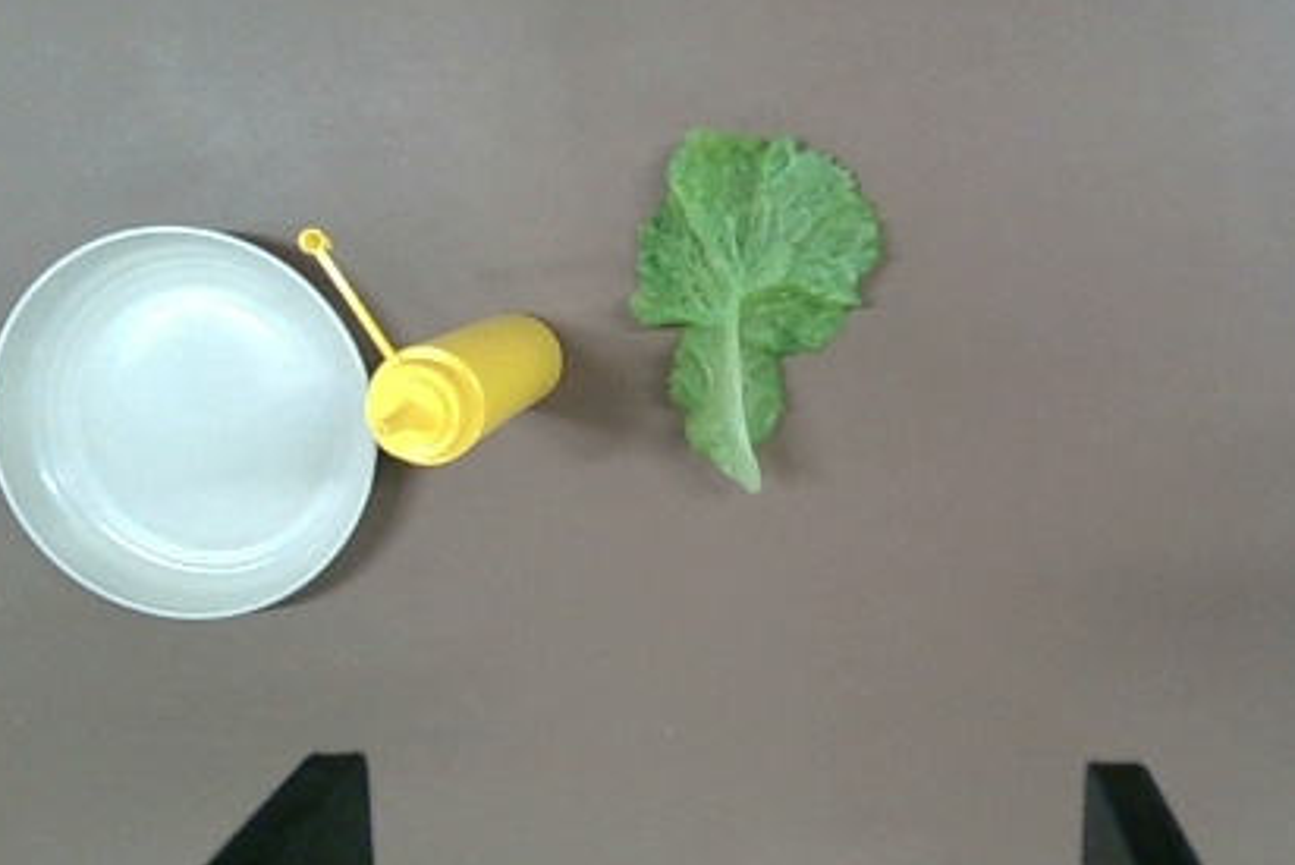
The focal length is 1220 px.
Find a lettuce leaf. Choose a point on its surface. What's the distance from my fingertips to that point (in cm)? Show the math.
Where the fingertips would meet: at (738, 791), depth: about 16.4 cm
Lettuce leaf: at (759, 250), depth: about 58.9 cm
Forward = object depth - fingertip depth = 58.9 - 16.4 = 42.5 cm
Right of the fingertips: about -1.8 cm
Down from the fingertips: about -10.7 cm
Straight-line distance = sqrt(forward^2 + right^2 + down^2) = sqrt(42.5^2 + (-1.8)^2 + (-10.7)^2) = 43.9 cm
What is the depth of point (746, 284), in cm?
58.8
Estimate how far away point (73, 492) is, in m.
0.621
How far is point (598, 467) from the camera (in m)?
0.623
